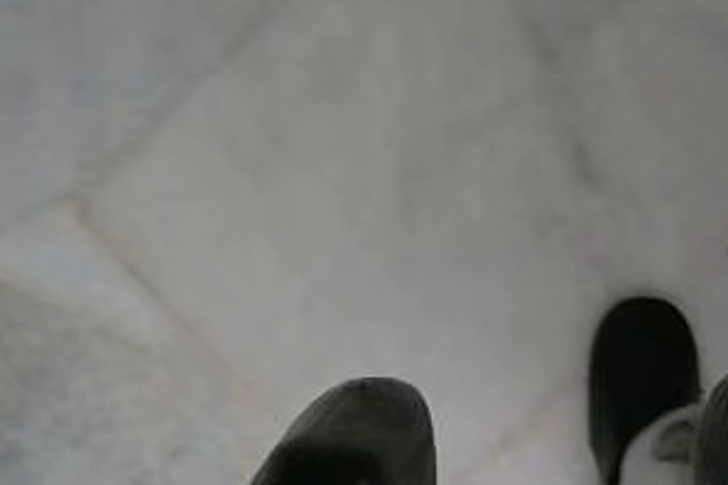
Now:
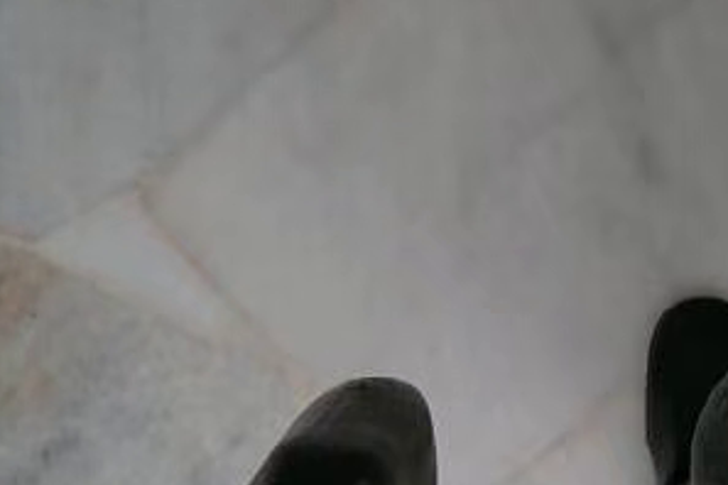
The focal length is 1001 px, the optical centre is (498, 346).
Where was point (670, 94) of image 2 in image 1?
[605, 96]
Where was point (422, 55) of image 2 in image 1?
[358, 60]
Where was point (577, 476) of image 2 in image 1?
[520, 477]
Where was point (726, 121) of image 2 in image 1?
[661, 122]
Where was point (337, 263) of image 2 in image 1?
[276, 269]
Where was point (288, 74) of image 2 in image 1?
[224, 81]
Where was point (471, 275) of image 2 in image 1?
[411, 279]
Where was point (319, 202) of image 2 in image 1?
[258, 208]
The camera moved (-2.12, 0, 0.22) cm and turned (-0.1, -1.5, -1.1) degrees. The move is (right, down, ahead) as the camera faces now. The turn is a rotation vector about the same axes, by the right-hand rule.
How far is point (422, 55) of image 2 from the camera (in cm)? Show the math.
Match in image 1: (358, 60)
Lens distortion: small
With the camera's turn undone = (358, 60) rotated by (0.1, 1.5, 1.1) degrees = (390, 57)
Parallax in x = 390 − 422 = -32 px
Pixels from centre = 390 − 498 = -108 px
Depth = (focal length × move right − pixels from centre × move ahead) ÷ parallax = (1001 × (-2.12) − (-108) × 0.22) ÷ (-32) = (-2122.12 − (-23.76)) ÷ (-32) = -2098.36 ÷ (-32) = 65.6 cm
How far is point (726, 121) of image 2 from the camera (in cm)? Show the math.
Match in image 1: (661, 122)
Lens distortion: small
With the camera's turn undone = (661, 122) rotated by (0.1, 1.5, 1.1) degrees = (692, 123)
Parallax in x = 692 − 726 = -34 px
Pixels from centre = 692 − 498 = 194 px
Depth = (focal length × move right − pixels from centre × move ahead) ÷ parallax = (1001 × (-2.12) − 194 × 0.22) ÷ (-34) = (-2122.12 − 42.68) ÷ (-34) = -2164.8 ÷ (-34) = 63.7 cm
